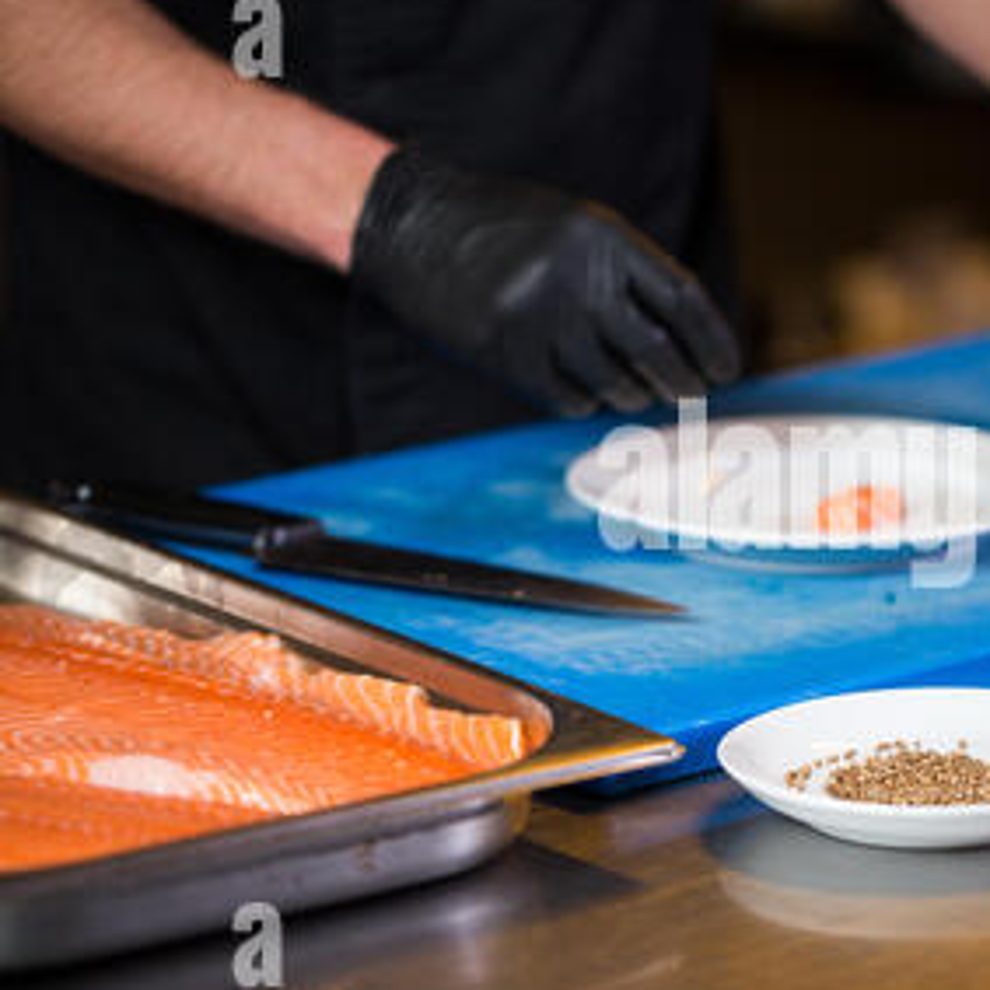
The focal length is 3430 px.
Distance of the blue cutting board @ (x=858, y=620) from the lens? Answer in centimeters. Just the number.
136.5

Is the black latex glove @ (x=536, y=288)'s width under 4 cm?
no

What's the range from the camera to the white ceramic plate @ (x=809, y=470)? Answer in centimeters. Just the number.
152.6

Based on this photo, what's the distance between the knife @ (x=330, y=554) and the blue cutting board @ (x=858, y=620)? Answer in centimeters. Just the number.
22.5

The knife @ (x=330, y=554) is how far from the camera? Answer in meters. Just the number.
1.418

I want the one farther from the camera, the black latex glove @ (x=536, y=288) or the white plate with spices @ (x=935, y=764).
black latex glove

